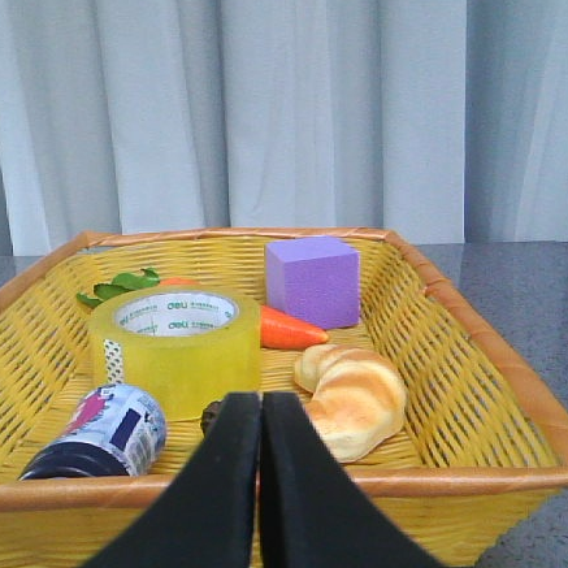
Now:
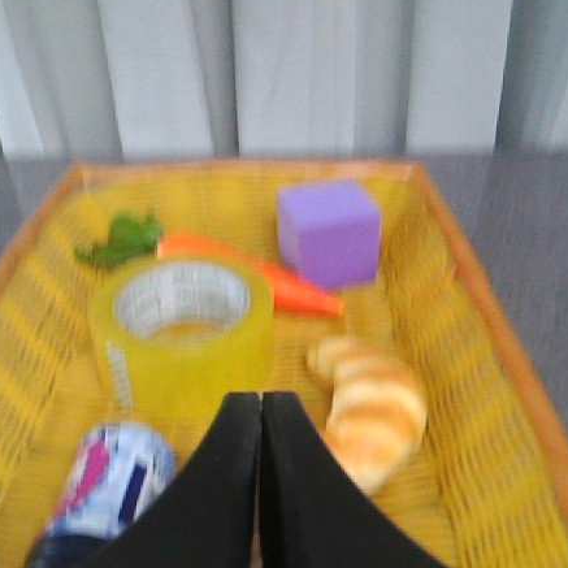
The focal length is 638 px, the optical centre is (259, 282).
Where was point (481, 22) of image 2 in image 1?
[441, 131]
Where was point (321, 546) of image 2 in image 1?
on the gripper
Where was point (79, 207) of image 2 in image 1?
[84, 262]
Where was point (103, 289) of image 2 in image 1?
[104, 305]
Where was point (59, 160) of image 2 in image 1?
hidden
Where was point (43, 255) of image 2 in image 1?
[49, 288]
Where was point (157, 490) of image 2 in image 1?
[149, 438]
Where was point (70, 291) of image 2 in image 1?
[72, 325]
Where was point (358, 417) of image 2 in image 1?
[338, 385]
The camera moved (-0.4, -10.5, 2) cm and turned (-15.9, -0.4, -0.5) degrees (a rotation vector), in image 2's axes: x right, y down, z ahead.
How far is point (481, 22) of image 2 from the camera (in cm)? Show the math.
Same point in image 1: (441, 131)
Lens distortion: small
Without the rotation = (441, 131) rotated by (15.9, 0.4, 0.5) degrees = (469, -73)
Disparity in y = -73 - 22 = -95 px
Pixels from centre = -73 - 282 = -355 px
Depth = (focal length × move down - pixels from centre × move ahead) / disparity = (638 × (-10.5) - (-355) × 2) / (-95) = (-6699 - (-710)) / (-95) = -5989 / (-95) = 63.0 cm
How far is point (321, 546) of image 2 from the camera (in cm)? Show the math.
Same point in image 1: it moves with the camera, so can't triangulate
Estimated depth ≈ 6.8 cm
